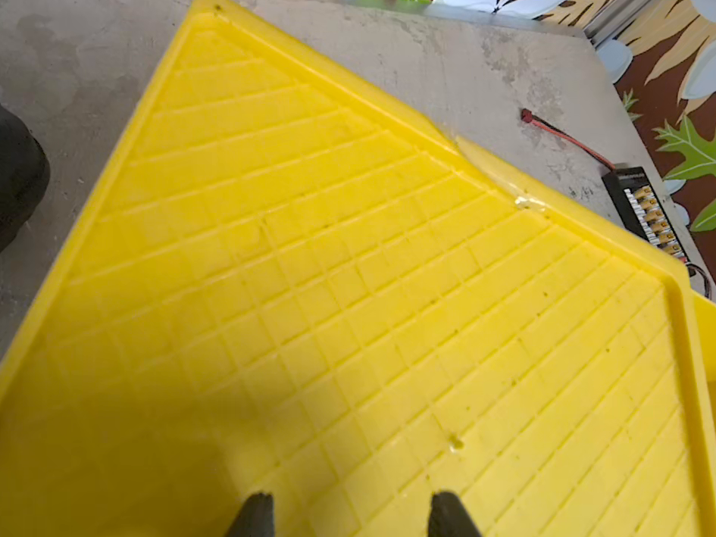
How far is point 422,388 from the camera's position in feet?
0.41

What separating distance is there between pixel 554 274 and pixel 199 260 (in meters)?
0.12

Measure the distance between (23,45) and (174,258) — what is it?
1.080ft

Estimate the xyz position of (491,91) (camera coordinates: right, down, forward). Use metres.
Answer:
(0.153, -0.192, 0.576)

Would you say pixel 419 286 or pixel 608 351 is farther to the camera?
pixel 608 351

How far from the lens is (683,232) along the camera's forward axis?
687 millimetres

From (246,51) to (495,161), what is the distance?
0.08 meters

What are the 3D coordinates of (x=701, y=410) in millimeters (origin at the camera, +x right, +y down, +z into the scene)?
(115, 44, 173)

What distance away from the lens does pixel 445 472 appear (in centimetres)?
12.4

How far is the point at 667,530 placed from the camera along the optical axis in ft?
0.50

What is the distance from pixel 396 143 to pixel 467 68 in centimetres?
47.0

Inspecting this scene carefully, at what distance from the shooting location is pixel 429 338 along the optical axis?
13.3 cm

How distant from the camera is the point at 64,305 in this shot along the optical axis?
0.308 ft

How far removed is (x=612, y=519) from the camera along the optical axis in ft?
0.47

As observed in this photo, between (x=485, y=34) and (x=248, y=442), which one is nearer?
(x=248, y=442)

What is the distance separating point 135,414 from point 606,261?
0.16 meters

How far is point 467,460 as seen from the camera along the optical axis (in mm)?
128

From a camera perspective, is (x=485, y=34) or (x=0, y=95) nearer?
(x=0, y=95)

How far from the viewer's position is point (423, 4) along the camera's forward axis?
1.947ft

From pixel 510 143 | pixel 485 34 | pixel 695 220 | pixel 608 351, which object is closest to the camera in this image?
pixel 608 351

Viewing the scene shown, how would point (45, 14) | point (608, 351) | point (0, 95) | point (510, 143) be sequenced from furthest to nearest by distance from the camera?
1. point (510, 143)
2. point (45, 14)
3. point (0, 95)
4. point (608, 351)

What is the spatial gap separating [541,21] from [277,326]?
29.33 inches

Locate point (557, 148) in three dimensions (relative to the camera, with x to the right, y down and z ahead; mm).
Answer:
(236, -135, 598)
